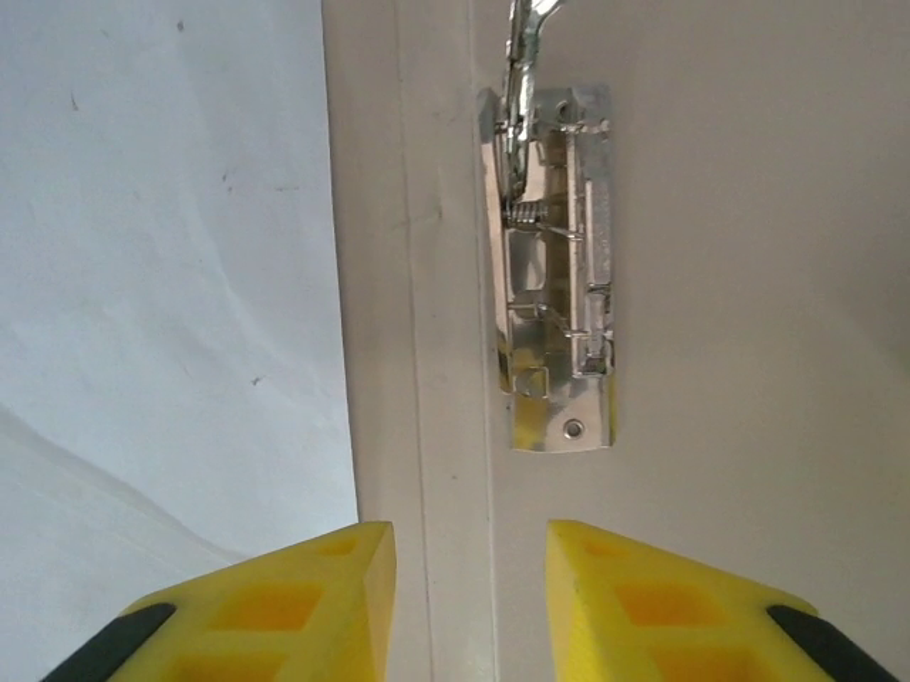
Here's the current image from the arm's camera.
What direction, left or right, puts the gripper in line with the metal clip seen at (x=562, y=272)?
Pretty sure it's right.
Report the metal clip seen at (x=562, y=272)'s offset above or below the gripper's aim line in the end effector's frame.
You'd move 2.1cm up.
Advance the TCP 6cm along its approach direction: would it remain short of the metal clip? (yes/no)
Yes
